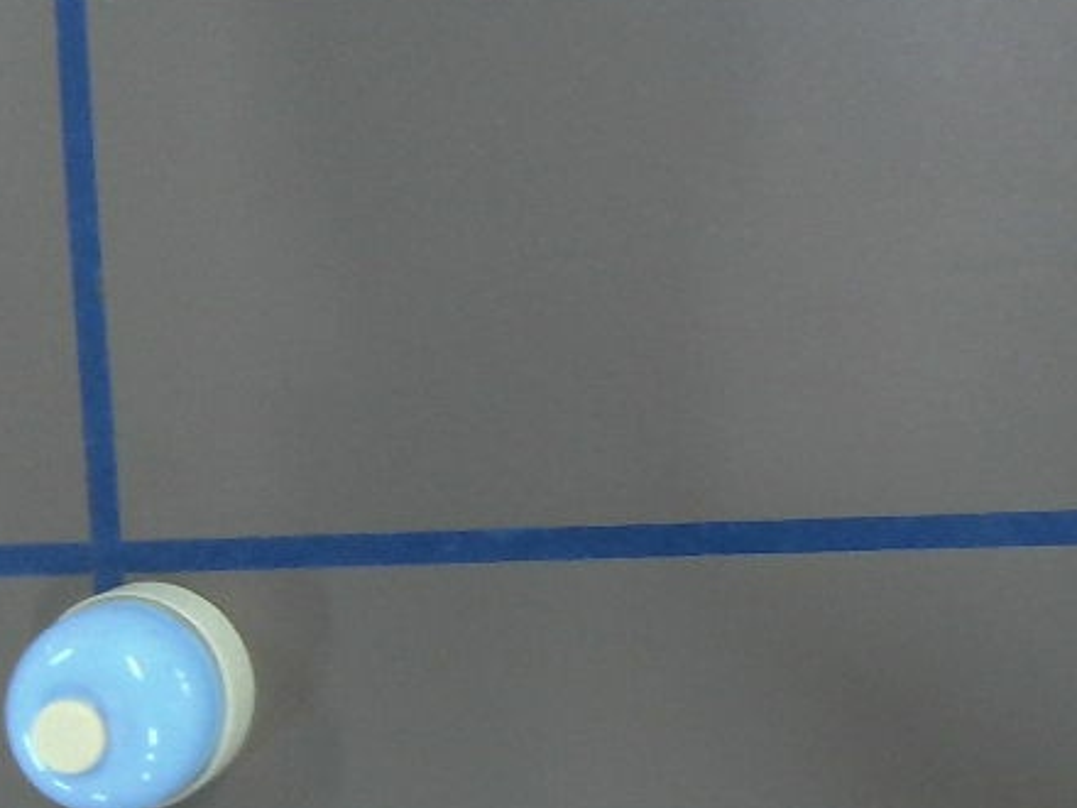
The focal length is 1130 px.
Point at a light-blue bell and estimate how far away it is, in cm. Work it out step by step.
Position in the image: (130, 699)
Edges: (89, 601), (169, 801)
Apparent size = sqrt((169 - 89)**2 + (801 - 601)**2) = 215 px
Real size ~ 6.1 cm
Depth = focal length * real size / apparent size = 1130 * 6.1 / 215 = 32.1 cm
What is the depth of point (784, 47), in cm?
33.0
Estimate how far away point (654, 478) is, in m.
0.335
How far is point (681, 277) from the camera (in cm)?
33.4
